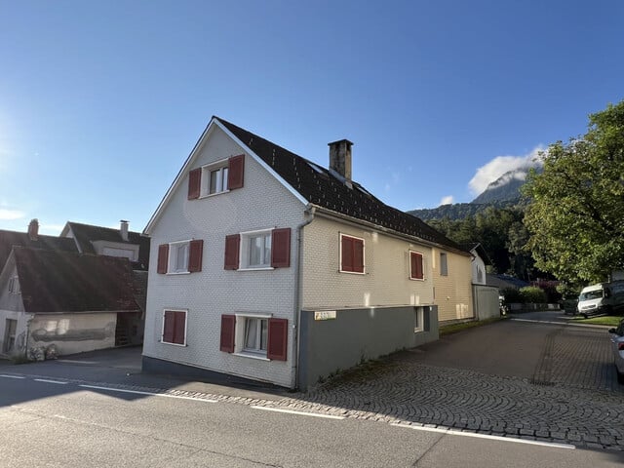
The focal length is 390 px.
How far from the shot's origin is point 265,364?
1162 cm

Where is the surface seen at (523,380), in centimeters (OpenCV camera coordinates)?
(577, 401, 1069)

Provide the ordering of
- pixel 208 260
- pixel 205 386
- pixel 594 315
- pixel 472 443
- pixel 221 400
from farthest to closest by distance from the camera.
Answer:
pixel 594 315
pixel 208 260
pixel 205 386
pixel 221 400
pixel 472 443

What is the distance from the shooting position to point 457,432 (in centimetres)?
688

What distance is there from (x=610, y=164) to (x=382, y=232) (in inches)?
641

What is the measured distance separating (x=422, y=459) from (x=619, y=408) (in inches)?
208

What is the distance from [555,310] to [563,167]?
3170 cm

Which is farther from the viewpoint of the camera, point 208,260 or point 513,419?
point 208,260

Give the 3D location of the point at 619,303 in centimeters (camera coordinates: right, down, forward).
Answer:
(2216, 502, 2816)

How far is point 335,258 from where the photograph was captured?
12664 millimetres

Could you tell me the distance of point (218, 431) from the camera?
7098 mm

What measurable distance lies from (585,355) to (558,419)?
809 cm

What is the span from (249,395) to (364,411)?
138 inches

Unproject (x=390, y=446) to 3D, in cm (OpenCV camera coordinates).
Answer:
(125, 338, 622)

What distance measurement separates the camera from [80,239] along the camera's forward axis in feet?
125

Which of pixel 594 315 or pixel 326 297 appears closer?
pixel 326 297

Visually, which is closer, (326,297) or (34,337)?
(326,297)

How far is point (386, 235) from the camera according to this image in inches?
611

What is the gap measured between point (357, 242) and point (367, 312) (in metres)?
2.49

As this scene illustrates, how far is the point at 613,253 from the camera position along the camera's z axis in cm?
2098

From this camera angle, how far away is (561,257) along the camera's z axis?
25.1 m

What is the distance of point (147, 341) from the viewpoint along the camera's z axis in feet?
53.5

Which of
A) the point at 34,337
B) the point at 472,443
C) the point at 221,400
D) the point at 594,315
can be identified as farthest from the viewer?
the point at 594,315
